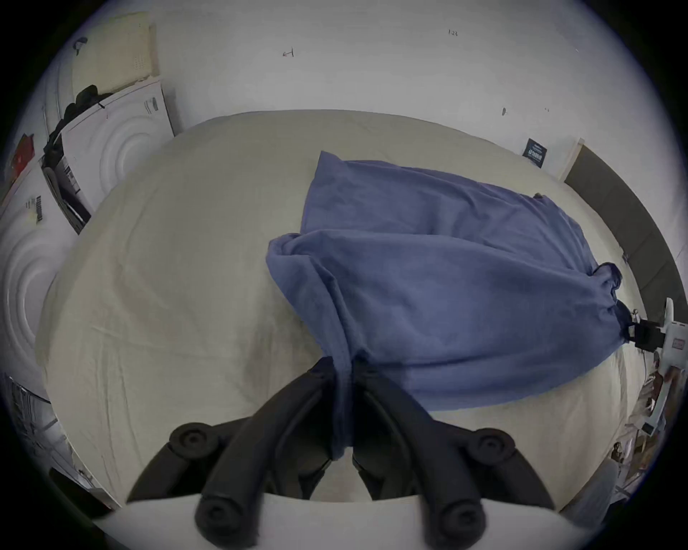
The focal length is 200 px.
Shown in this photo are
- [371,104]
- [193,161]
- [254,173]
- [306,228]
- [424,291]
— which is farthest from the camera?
[371,104]

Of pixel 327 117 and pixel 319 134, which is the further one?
pixel 327 117

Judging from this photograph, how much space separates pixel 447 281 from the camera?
183 millimetres

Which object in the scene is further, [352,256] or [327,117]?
[327,117]

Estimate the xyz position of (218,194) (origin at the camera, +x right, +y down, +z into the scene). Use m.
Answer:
(-0.179, -0.116, 0.238)

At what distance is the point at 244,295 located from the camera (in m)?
0.157

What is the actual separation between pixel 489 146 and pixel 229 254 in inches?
37.33

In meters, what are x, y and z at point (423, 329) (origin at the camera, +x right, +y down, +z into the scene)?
(0.067, 0.045, 0.160)

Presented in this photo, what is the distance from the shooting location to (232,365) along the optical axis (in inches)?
4.99

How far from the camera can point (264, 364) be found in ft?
0.427

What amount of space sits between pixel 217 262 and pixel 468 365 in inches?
9.87

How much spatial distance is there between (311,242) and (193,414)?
0.584 ft

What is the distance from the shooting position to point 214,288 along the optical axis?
0.517 feet

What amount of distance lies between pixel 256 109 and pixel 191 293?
3.101 feet

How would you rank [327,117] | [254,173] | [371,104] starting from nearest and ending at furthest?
[254,173] → [327,117] → [371,104]

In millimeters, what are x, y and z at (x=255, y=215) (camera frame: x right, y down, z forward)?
(-102, -70, 212)

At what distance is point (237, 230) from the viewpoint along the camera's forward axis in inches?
7.77

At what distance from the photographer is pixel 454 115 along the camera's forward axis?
626 mm

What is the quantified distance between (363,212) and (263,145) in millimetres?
301

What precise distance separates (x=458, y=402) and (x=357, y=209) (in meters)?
0.221

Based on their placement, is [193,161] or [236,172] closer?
[236,172]

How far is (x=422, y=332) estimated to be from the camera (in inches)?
6.22

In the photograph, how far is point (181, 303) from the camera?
0.146 m
